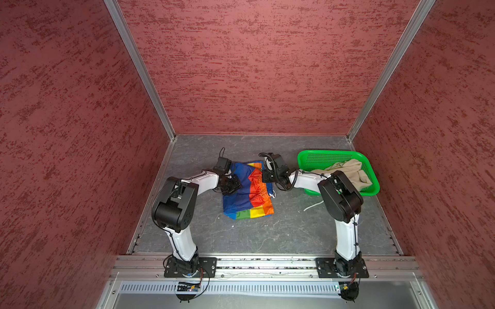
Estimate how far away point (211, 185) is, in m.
0.677
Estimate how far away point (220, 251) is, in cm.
79.5
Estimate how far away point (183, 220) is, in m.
0.495
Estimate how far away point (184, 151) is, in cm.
115.4
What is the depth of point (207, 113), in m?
1.138
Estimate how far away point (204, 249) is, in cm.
80.0
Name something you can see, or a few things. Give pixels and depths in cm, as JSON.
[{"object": "white perforated vent strip", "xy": [229, 288], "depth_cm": 71.3}, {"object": "aluminium front rail", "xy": [124, 266], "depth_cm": 77.2}]
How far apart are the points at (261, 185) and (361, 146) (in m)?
0.702
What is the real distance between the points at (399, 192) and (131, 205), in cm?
123.8
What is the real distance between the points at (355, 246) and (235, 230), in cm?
48.3
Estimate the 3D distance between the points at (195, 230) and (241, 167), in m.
0.375
